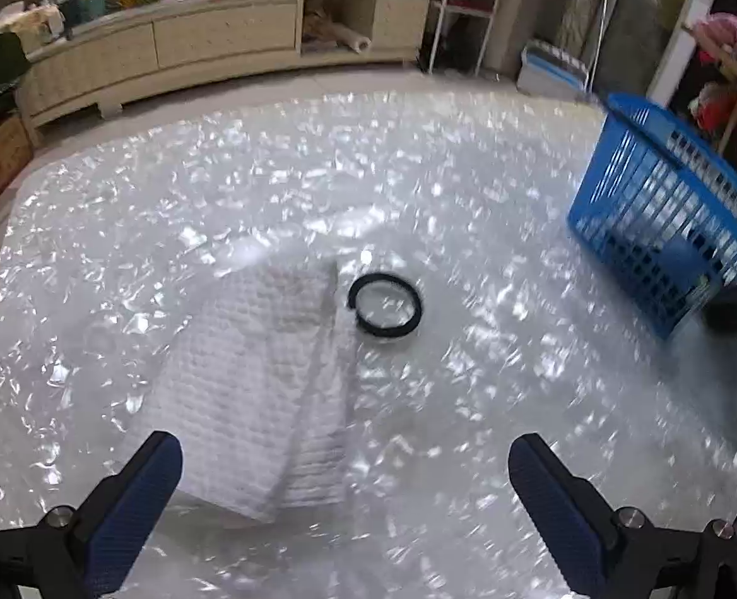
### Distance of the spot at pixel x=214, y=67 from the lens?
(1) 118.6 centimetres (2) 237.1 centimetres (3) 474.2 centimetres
(1)

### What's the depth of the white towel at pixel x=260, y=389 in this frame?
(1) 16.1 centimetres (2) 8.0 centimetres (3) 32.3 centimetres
(1)

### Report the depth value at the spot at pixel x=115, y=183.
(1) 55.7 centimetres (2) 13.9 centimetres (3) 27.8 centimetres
(3)

